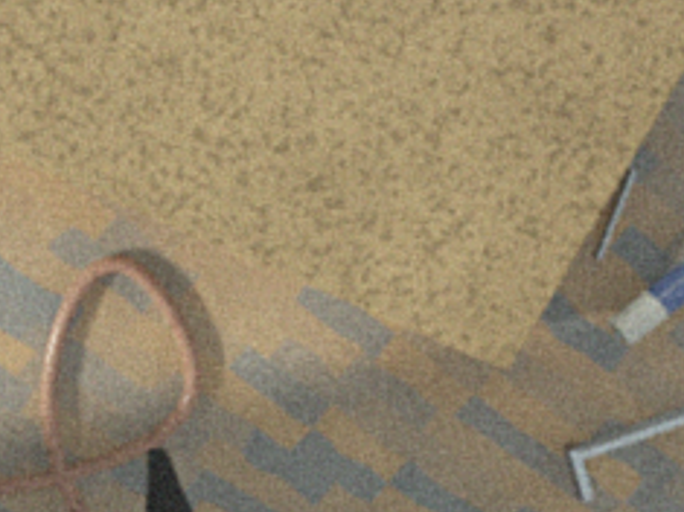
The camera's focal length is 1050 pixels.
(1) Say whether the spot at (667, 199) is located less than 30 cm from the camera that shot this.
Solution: No
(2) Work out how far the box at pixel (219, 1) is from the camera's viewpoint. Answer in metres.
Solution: 0.282 m from the camera.
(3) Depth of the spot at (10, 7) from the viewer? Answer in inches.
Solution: Looks like 10.6 in.
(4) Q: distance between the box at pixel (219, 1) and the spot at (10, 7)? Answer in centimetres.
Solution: It comes to 5.7 cm.
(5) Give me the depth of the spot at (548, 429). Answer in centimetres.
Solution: Estimated at 37.9 cm.
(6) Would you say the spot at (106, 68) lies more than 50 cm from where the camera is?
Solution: No
